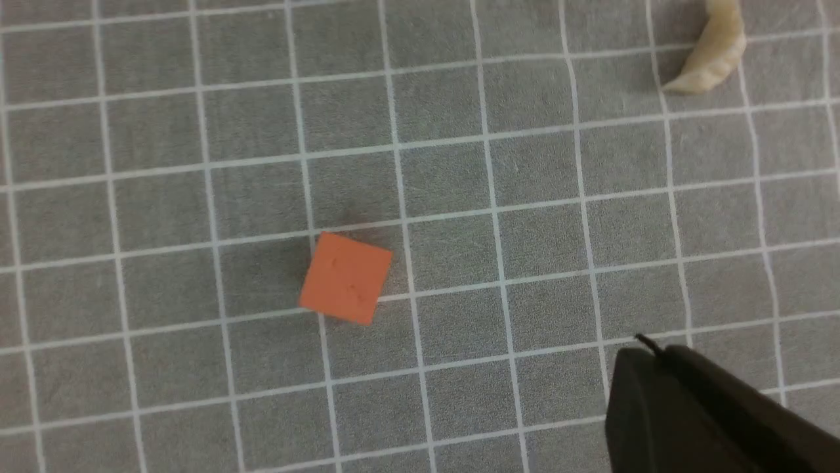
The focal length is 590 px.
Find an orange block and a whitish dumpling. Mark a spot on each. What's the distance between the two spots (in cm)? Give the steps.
Orange block: at (345, 278), depth: about 27.7 cm
Whitish dumpling: at (711, 52), depth: about 31.7 cm
Gap in the image plane: about 22.4 cm
Depth gap = 31.7 - 27.7 = 4.0 cm
Distance = sqrt(gap in the image plane^2 + depth gap^2) = sqrt(22.4^2 + 4.0^2) = 22.8 cm
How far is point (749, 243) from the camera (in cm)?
33.2
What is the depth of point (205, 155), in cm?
30.6
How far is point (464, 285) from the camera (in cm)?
31.6
